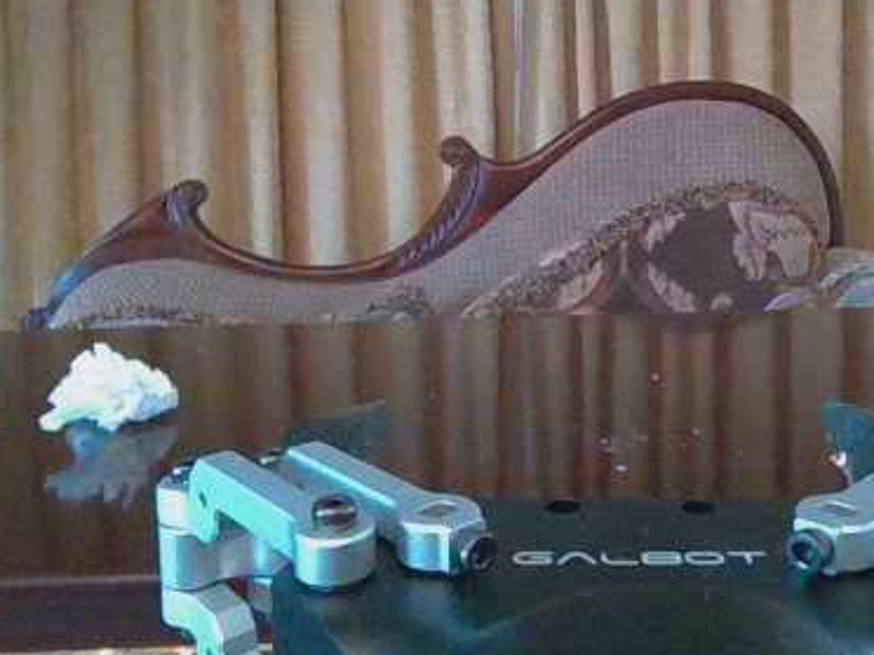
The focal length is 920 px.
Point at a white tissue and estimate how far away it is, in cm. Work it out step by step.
Pixel: (111, 388)
Opposite edges: (109, 348), (109, 428)
Size in the image = 428 - 348 = 80 px
True size ≈ 4.1 cm
Distance = focal length × true size / size in the image = 920 × 4.1 / 80 = 47.1 cm
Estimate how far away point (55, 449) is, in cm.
44.9
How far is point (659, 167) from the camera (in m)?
1.878
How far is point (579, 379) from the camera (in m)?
0.558
